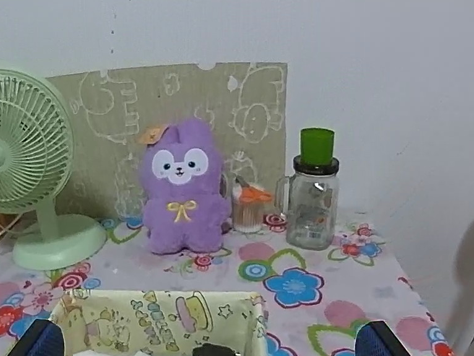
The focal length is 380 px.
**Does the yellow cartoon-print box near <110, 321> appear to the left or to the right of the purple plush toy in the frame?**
left

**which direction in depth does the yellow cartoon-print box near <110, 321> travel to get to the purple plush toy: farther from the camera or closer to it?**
farther

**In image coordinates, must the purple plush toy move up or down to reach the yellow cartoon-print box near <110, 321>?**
down

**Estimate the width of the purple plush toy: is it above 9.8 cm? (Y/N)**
Y

